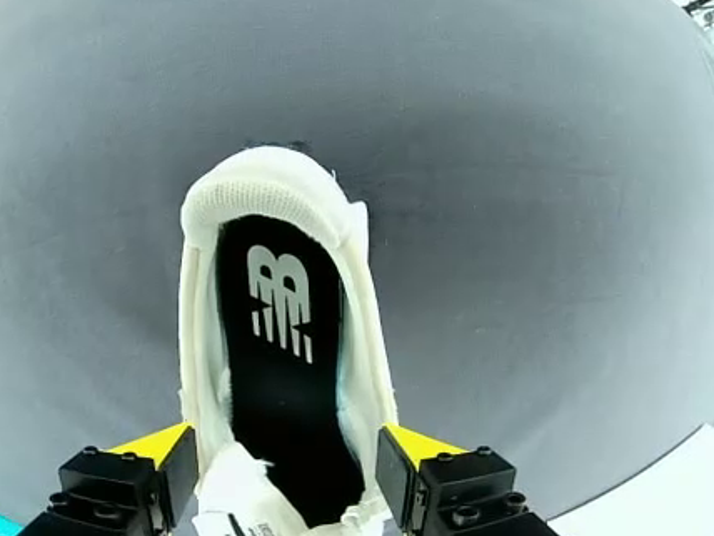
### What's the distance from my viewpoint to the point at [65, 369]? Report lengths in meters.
0.186 m.

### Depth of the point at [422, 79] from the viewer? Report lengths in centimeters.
20.4 cm.

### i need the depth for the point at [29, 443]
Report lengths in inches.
7.2 in.

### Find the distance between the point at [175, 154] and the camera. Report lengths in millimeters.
188 mm.

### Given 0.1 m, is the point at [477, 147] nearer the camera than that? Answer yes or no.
No.

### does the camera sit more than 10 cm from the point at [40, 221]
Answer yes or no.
Yes.

